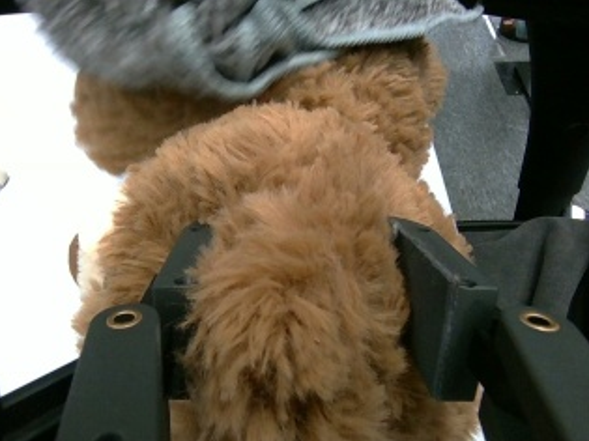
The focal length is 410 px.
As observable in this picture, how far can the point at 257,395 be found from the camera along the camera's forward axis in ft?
0.222

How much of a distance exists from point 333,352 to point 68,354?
0.175 meters

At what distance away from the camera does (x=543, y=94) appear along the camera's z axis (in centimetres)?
36.6

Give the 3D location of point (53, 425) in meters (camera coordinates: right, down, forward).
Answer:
(-0.038, 0.032, 0.060)

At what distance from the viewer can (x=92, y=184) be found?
0.848ft

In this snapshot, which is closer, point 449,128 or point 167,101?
point 167,101

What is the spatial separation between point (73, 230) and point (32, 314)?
54mm

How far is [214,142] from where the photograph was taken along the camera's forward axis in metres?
0.101

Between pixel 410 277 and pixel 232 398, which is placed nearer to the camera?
pixel 232 398

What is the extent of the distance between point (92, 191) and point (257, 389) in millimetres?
229

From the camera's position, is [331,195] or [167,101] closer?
[331,195]

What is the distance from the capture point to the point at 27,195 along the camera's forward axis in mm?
256

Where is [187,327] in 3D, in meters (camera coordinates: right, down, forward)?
(-0.019, 0.019, 0.072)

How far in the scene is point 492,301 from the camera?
2.82 inches

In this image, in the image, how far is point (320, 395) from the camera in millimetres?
68

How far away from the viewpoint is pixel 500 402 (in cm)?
6.9

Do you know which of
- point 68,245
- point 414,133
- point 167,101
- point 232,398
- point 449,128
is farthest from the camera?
point 449,128

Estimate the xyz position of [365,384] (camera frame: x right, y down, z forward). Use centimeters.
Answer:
(1.3, 3.0, 7.6)

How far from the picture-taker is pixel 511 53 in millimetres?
1370

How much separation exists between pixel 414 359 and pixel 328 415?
2.4 cm

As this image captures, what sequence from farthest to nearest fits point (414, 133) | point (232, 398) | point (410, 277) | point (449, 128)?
point (449, 128) → point (414, 133) → point (410, 277) → point (232, 398)

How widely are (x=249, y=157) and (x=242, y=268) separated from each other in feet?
0.114
